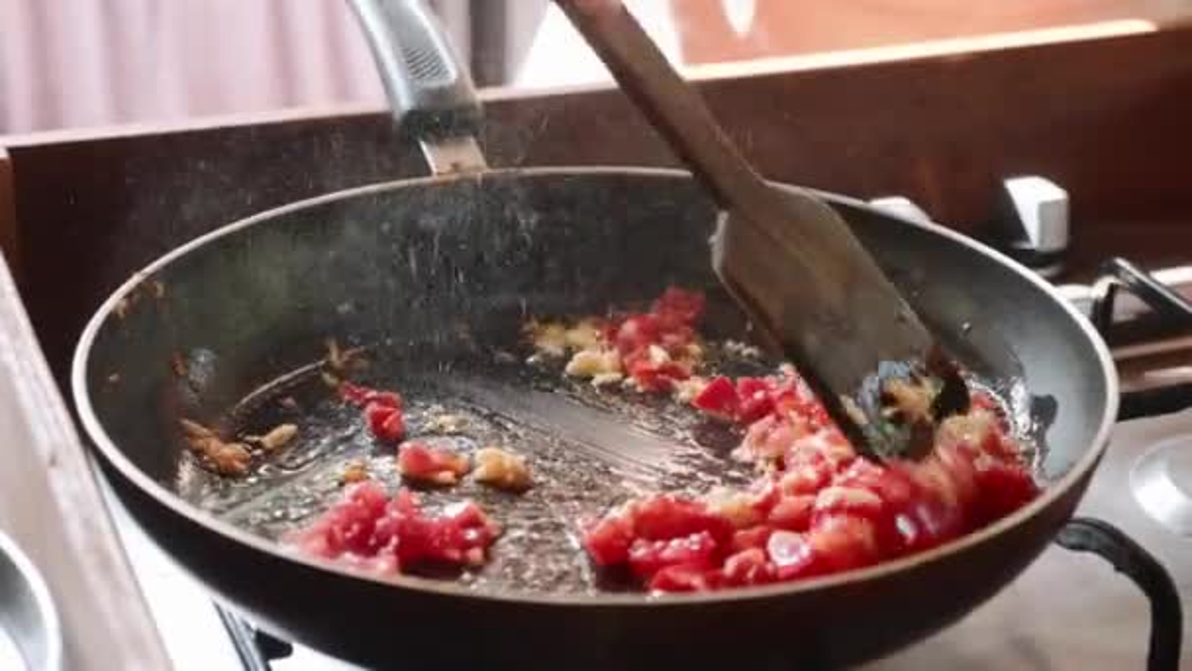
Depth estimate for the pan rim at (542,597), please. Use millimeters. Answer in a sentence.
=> The camera sees the pan rim at (542,597) at a depth of 621 millimeters.
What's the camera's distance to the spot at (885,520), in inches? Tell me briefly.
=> The depth of the spot at (885,520) is 28.4 inches.
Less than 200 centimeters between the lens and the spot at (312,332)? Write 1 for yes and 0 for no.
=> 1
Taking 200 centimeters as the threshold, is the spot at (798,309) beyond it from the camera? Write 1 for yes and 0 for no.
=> 0
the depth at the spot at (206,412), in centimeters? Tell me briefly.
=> The spot at (206,412) sits 82.3 centimeters from the camera.
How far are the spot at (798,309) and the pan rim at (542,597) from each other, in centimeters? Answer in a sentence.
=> The vector from the spot at (798,309) to the pan rim at (542,597) has a length of 16.2 centimeters.
